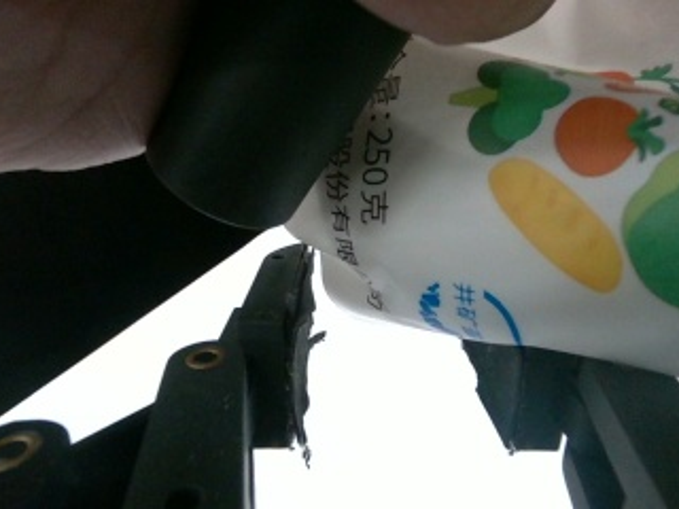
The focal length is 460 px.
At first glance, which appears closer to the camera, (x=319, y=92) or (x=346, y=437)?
(x=319, y=92)

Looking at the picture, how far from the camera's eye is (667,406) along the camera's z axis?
0.060m

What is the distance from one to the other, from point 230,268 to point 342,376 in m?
0.260

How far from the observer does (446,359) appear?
0.911ft

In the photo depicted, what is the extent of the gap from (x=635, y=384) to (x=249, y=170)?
0.069m

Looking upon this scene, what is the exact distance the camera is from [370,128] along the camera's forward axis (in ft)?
0.243

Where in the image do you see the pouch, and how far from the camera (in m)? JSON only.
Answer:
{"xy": [576, 200], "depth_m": 0.061}

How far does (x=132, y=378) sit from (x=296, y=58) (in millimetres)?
357

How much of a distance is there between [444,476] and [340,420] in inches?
2.67

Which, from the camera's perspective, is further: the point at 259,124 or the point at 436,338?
the point at 436,338

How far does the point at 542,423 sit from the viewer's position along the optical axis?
78mm

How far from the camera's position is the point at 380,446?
0.770 feet

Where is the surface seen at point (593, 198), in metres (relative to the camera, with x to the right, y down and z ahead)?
(0.033, -0.007, 0.060)

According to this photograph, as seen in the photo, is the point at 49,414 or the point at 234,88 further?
the point at 49,414

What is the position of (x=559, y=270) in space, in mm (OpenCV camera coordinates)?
(30, 2, 63)

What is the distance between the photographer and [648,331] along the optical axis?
0.062 metres

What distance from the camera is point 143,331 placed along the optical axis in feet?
1.419

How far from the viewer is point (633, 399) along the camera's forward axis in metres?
0.062
